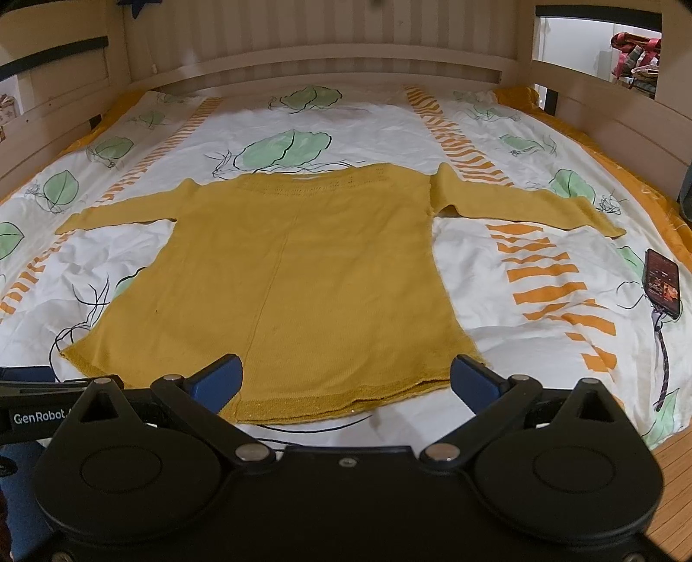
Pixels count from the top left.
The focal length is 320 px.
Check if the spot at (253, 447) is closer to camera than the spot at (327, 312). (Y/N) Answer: Y.
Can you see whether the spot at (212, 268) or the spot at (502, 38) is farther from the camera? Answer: The spot at (502, 38).
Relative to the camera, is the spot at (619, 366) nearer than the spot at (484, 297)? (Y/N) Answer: Y.
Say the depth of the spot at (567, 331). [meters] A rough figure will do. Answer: Around 0.22 m.
